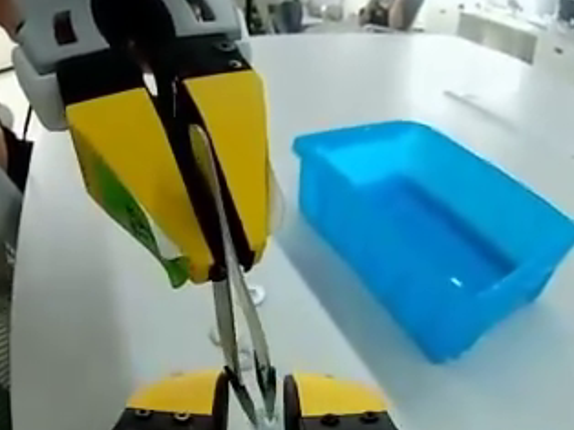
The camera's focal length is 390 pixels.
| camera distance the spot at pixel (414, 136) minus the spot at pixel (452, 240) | 4.3 cm |
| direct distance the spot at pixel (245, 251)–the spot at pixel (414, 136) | 25.5 cm |
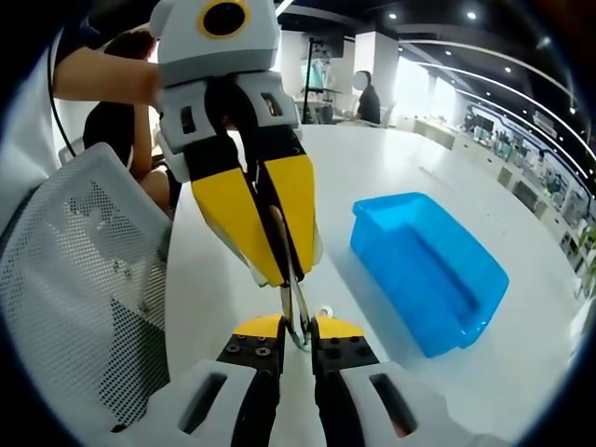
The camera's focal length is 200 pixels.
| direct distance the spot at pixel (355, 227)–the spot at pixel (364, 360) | 14.8 cm |
